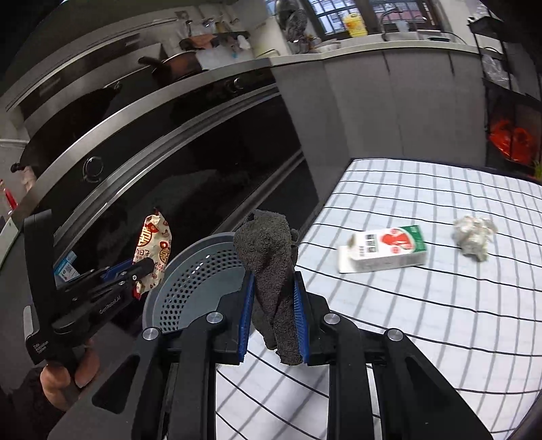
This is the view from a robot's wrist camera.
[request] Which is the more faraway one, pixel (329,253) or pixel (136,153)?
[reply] It's pixel (136,153).
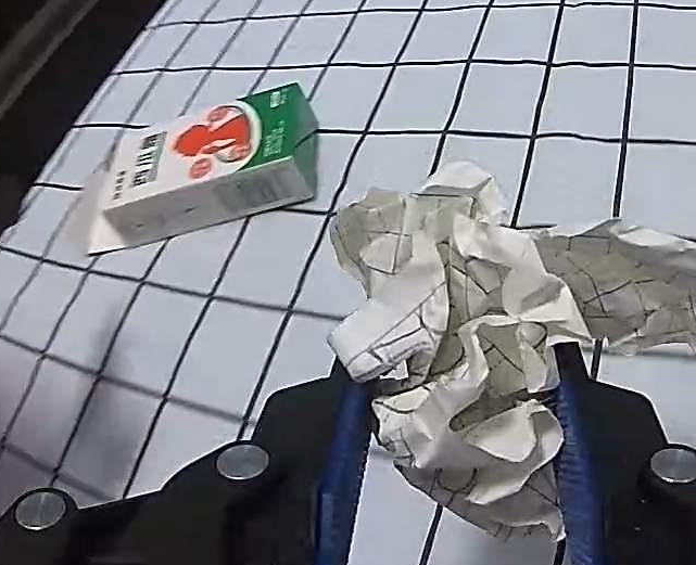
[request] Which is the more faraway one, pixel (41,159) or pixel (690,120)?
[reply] It's pixel (41,159).
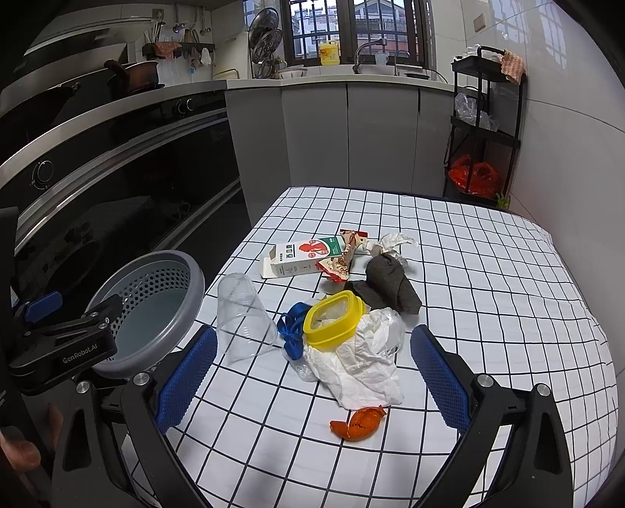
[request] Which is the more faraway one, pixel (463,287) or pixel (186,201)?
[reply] It's pixel (186,201).
